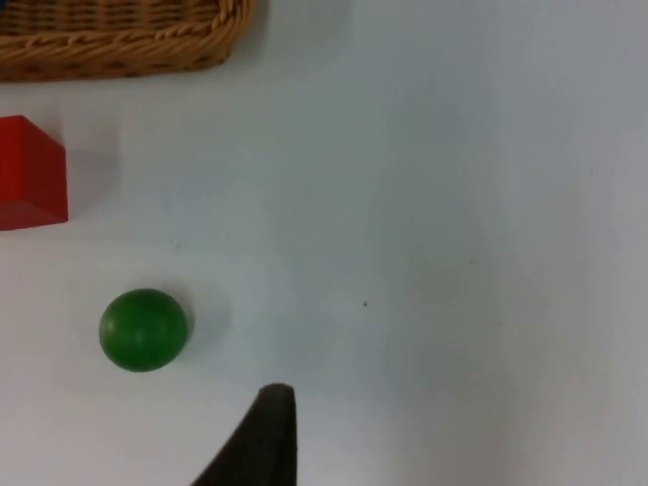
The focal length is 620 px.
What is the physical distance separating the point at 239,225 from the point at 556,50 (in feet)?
0.718

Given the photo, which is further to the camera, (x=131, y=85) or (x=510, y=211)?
(x=131, y=85)

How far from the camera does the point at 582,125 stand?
366mm

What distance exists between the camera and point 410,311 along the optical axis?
0.348 m

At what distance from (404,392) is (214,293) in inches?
4.79

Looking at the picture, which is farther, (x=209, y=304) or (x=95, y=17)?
(x=95, y=17)

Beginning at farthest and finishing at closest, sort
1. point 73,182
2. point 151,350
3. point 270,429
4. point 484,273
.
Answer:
point 73,182 → point 484,273 → point 151,350 → point 270,429

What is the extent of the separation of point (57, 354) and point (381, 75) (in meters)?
0.253

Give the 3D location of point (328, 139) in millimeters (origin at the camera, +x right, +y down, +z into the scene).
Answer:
(3, -74, 374)

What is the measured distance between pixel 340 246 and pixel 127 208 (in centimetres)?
13.0

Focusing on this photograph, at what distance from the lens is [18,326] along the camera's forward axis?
0.360 metres

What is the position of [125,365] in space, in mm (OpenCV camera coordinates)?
(-102, 54, 320)

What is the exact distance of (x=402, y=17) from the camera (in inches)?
15.28

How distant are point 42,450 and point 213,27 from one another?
246 mm

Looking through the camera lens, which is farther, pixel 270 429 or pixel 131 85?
pixel 131 85

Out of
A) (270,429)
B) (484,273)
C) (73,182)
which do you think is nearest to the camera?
(270,429)

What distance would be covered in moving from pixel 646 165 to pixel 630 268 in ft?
0.205

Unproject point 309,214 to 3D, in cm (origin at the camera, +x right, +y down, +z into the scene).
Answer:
(-0.8, -2.8, 36.4)

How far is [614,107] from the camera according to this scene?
36.7 centimetres

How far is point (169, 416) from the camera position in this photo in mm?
344

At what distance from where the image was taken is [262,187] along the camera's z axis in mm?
369

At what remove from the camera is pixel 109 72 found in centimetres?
37.7

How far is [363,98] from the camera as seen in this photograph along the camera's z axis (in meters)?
0.378
